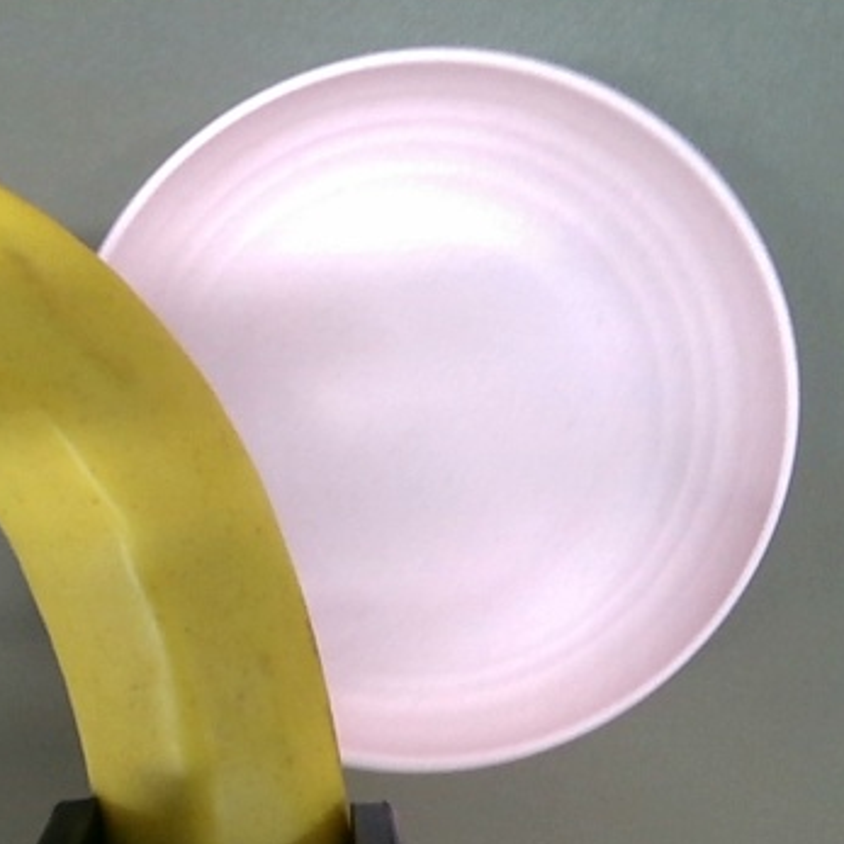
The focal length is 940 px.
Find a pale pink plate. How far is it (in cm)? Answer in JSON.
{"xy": [480, 312], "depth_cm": 25.5}
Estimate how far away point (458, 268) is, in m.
0.253
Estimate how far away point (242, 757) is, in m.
0.137
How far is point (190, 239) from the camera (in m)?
0.251
